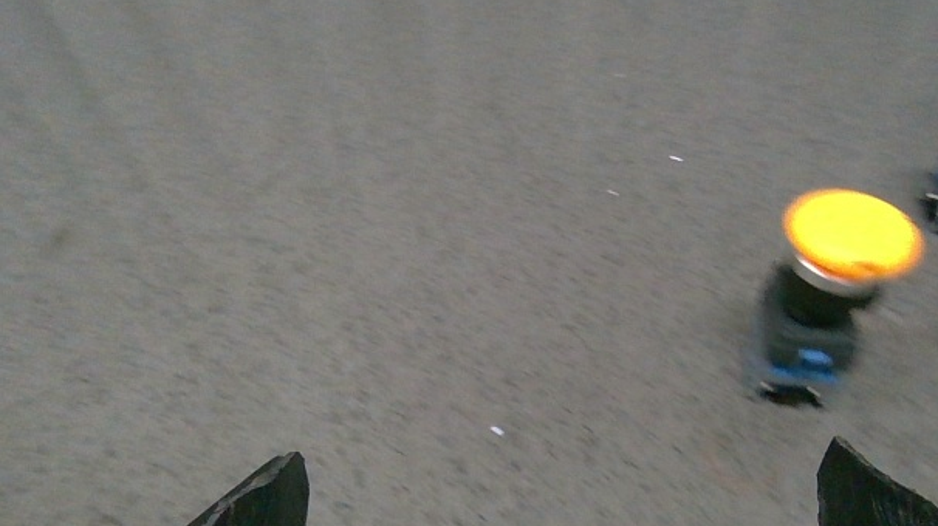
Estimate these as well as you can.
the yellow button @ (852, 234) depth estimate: 8 inches.
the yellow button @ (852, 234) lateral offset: Right 4 inches.
